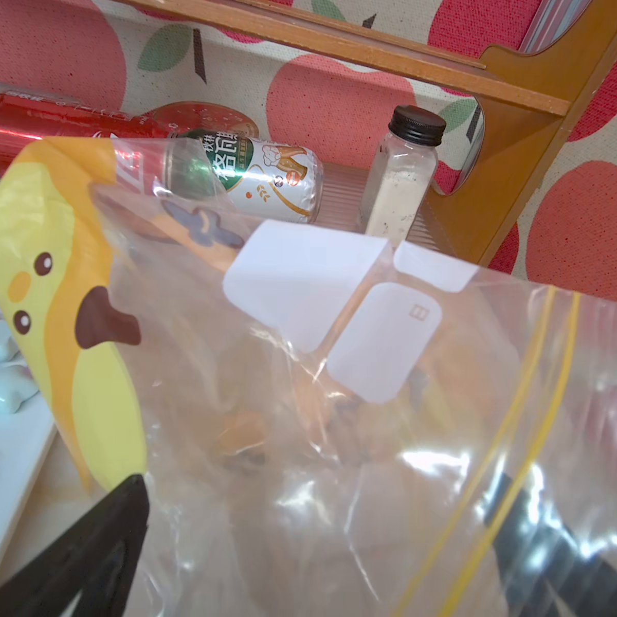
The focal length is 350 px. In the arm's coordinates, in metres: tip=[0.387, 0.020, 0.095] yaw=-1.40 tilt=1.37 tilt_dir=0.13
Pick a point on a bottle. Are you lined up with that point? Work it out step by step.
Bottle: pixel (404, 165)
Where the gripper would land if lowered vertically: (271, 591)
Error right in the picture: about 0.067 m
Error up in the picture: about 0.236 m
Picture right, in the arm's axes = (cos(yaw), sin(yaw)) = (cos(-1.40), sin(-1.40)) = (0.170, -0.985)
Picture up, in the arm's axes = (-sin(yaw), cos(yaw)) = (0.985, 0.170)
Move = error right * picture right + error up * picture up = 0.067 * (0.170, -0.985) + 0.236 * (0.985, 0.170) = (0.244, -0.026) m
Target = tip + move = (0.387, 0.020) + (0.244, -0.026) = (0.631, -0.006) m
Distance to move = sqrt(0.244^2 + (-0.026)^2) = 0.245 m
Lined up (within 0.02 m)? 0.245 >= 0.02, so no
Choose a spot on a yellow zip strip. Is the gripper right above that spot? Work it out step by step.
Yellow zip strip: pixel (490, 536)
Where the gripper would land if lowered vertically: (271, 591)
Error right in the picture: about 0.091 m
Error up in the picture: about 0.017 m
Picture right, in the arm's axes = (cos(yaw), sin(yaw)) = (cos(-1.40), sin(-1.40)) = (0.170, -0.985)
Picture up, in the arm's axes = (-sin(yaw), cos(yaw)) = (0.985, 0.170)
Move = error right * picture right + error up * picture up = 0.091 * (0.170, -0.985) + 0.017 * (0.985, 0.170) = (0.032, -0.087) m
Target = tip + move = (0.387, 0.020) + (0.032, -0.087) = (0.419, -0.067) m
Distance to move = sqrt(0.032^2 + (-0.087)^2) = 0.093 m
Lined up (within 0.02 m)? 0.093 >= 0.02, so no
